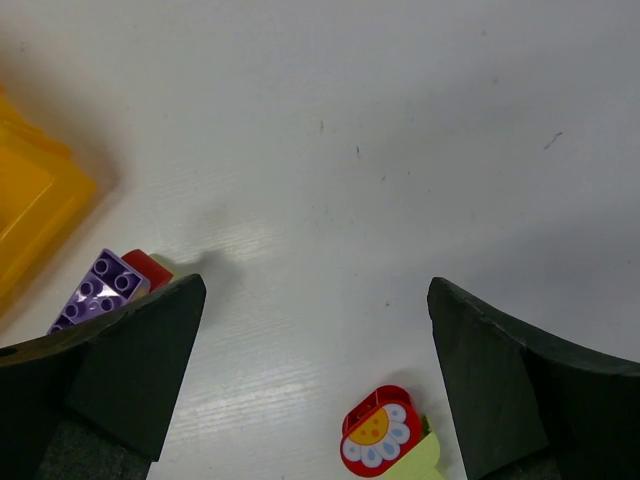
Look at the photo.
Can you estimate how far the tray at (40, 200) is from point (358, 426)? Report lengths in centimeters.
about 29 cm

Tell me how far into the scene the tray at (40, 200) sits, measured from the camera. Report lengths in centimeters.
about 29 cm

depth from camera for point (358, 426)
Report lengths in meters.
about 0.28 m

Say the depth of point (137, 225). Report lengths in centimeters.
about 33 cm

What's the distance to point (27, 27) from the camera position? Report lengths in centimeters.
about 34 cm

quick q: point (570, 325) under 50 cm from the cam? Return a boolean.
true

